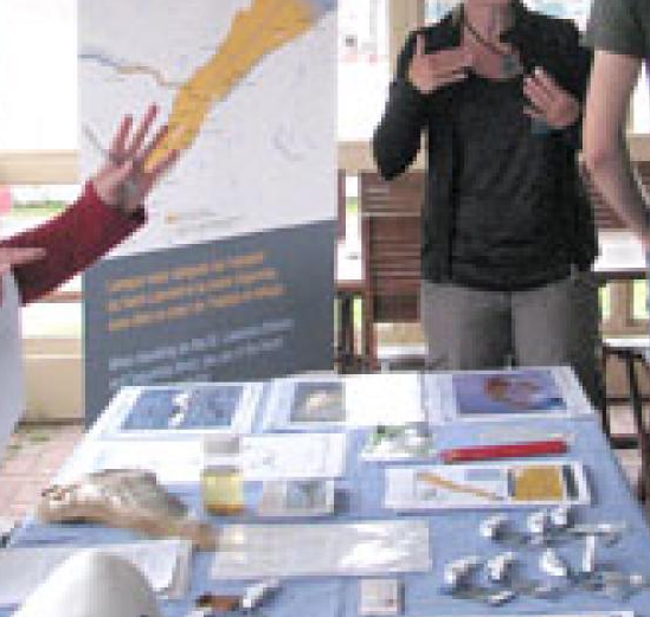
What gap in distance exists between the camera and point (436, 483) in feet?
6.65

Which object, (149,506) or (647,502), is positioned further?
(647,502)

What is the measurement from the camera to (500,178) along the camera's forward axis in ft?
9.59

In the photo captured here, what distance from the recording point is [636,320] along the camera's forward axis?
5.90 meters

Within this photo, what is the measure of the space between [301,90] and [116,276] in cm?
68

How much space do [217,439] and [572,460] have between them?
0.52 metres

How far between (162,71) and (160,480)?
1.50 m

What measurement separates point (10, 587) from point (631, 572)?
746 millimetres

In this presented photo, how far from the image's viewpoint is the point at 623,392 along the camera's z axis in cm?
585

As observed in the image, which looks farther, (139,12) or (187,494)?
(139,12)

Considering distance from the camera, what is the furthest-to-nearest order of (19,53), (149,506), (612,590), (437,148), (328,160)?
(19,53)
(328,160)
(437,148)
(149,506)
(612,590)

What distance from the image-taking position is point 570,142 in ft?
9.60

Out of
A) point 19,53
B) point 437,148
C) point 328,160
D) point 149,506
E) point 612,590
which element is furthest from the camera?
point 19,53

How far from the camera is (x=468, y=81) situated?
9.69 feet

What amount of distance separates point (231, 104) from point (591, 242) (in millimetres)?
1007

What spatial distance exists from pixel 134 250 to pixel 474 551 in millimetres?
1835

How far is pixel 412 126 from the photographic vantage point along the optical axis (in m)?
2.96

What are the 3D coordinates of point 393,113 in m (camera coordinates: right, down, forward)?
(0.15, -0.41, 2.97)

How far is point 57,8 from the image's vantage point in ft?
19.1

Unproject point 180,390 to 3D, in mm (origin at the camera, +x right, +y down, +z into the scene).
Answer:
(-268, 151, 2637)

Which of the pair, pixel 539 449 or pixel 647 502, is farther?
pixel 647 502

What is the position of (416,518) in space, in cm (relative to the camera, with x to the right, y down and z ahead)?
(12, 28, 190)

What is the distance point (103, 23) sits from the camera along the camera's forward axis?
10.7 feet
